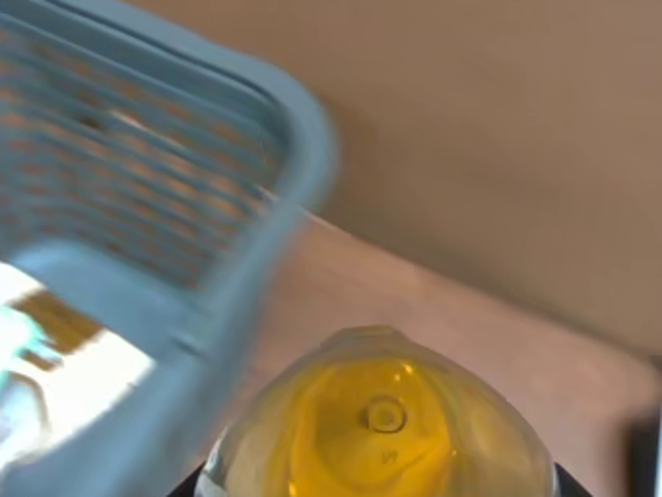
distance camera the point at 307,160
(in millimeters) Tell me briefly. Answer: About 329 millimetres.
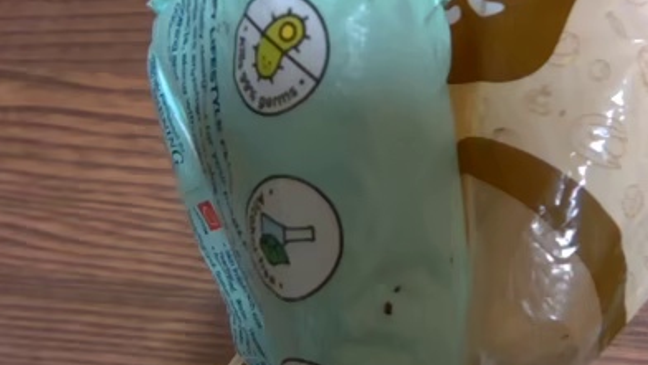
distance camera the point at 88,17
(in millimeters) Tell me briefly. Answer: About 203 millimetres.
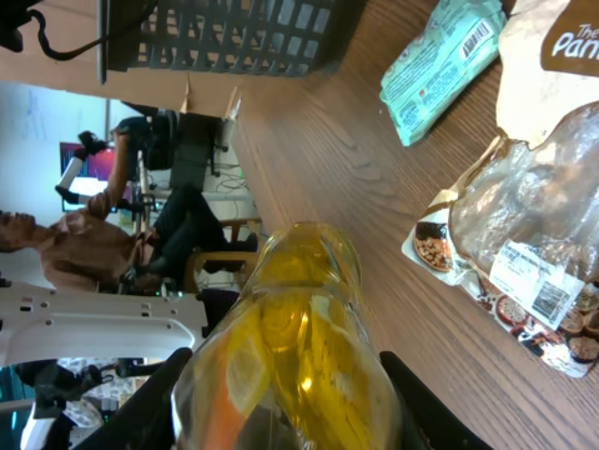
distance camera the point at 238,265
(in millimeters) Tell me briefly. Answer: About 2081 millimetres.
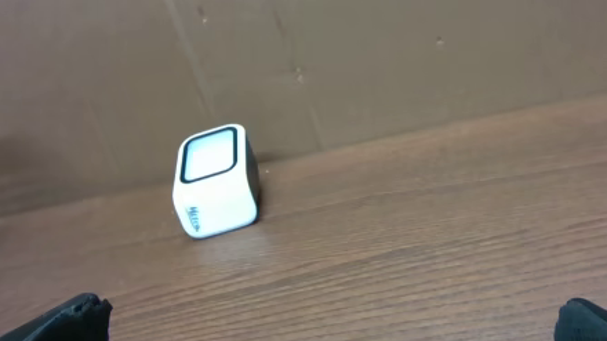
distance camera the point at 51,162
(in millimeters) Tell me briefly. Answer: About 782 millimetres.
